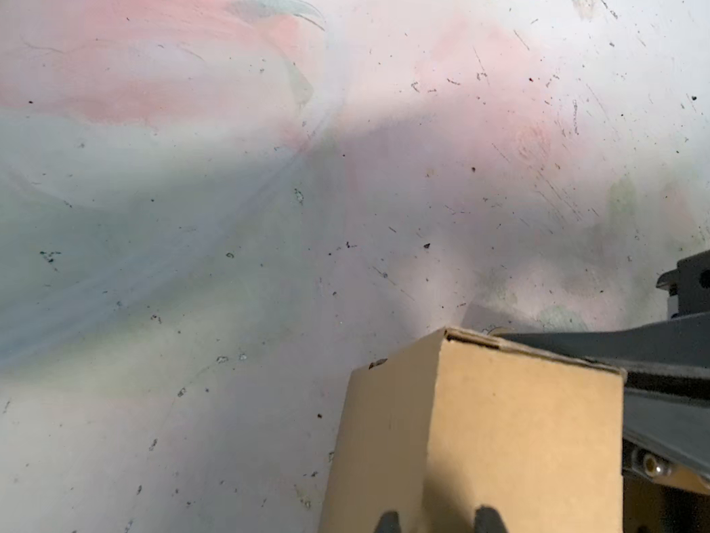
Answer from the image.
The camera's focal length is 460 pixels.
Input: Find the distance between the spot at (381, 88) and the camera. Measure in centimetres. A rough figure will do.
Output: Around 29 centimetres.
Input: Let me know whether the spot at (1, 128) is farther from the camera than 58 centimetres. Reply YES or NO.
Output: NO.
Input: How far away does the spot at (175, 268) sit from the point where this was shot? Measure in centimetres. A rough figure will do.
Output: Around 24 centimetres.
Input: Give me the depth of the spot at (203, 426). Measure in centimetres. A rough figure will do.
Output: Around 23 centimetres.
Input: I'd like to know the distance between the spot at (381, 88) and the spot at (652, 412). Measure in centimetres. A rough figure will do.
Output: Around 24 centimetres.
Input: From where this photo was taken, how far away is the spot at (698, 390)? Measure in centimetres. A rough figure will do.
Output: Around 11 centimetres.
